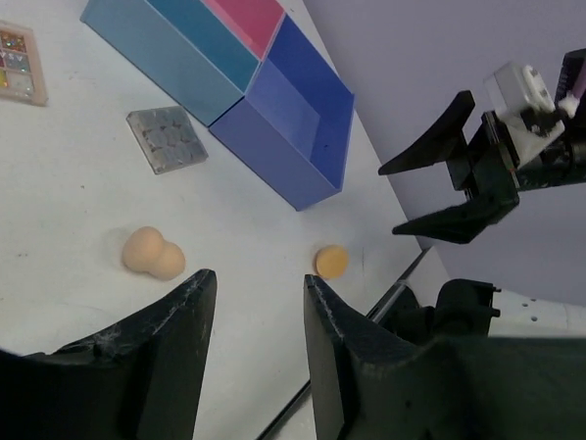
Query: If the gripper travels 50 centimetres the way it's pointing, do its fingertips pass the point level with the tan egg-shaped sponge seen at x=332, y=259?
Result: Yes.
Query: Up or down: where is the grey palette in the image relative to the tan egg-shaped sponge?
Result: Up.
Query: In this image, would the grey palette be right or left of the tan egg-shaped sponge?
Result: Left.
